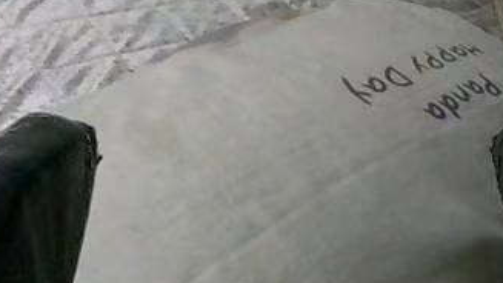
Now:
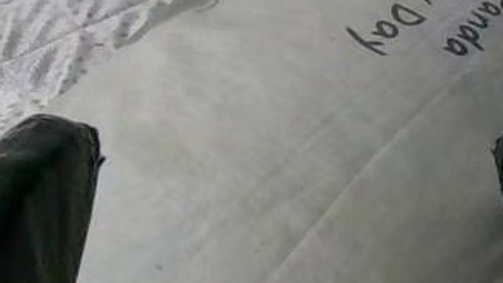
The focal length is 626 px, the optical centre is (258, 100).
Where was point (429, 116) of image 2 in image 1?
[398, 160]
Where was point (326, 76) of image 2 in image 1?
[315, 110]
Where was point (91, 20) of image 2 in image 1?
[128, 49]
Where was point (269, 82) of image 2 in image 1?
[265, 106]
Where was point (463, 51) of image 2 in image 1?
[441, 115]
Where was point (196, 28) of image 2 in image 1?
[213, 56]
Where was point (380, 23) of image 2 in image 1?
[372, 79]
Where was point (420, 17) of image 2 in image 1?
[409, 81]
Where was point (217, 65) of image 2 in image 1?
[224, 86]
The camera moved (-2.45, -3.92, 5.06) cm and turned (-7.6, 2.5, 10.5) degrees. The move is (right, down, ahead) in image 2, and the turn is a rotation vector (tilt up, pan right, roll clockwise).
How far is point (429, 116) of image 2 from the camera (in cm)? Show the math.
Same point in image 1: (398, 160)
Lens distortion: small
Without the rotation = (398, 160) rotated by (7.6, -2.5, -10.5) degrees = (370, 53)
Disparity in y = 53 - 116 = -63 px
Pixels from centre = 53 - 100 = -47 px
Depth = (focal length × move down - pixels from centre × move ahead) / disparity = (626 × (-3.92) - (-47) × 5.06) / (-63) = (-2453.92 - (-237.82)) / (-63) = -2216.1 / (-63) = 35.2 cm
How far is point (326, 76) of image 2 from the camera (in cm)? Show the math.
Same point in image 1: (315, 110)
Lens distortion: small
Without the rotation = (315, 110) rotated by (7.6, -2.5, -10.5) degrees = (281, 19)
Disparity in y = 19 - 76 = -57 px
Pixels from centre = 19 - 100 = -81 px
Depth = (focal length × move down - pixels from centre × move ahead) / disparity = (626 × (-3.92) - (-81) × 5.06) / (-57) = (-2453.92 - (-409.86)) / (-57) = -2044.06 / (-57) = 35.9 cm
